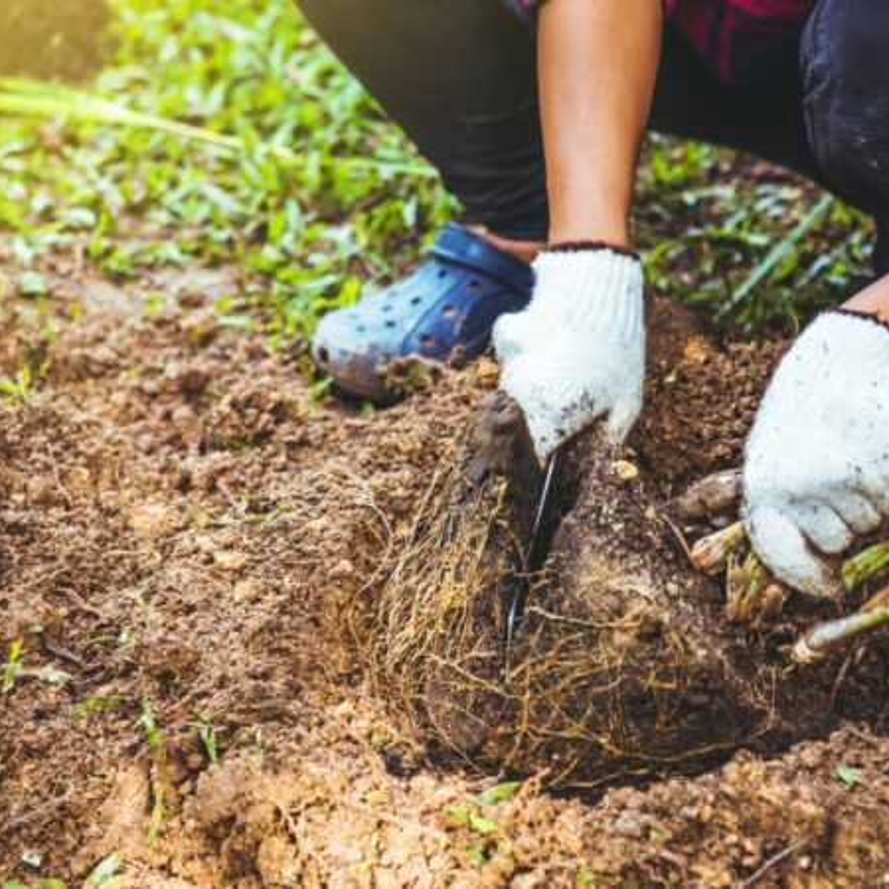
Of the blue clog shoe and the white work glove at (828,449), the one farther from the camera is the blue clog shoe.
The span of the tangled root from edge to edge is 22.2cm.
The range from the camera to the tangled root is 87.2cm.
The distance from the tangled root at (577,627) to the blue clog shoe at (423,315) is 32.8cm.
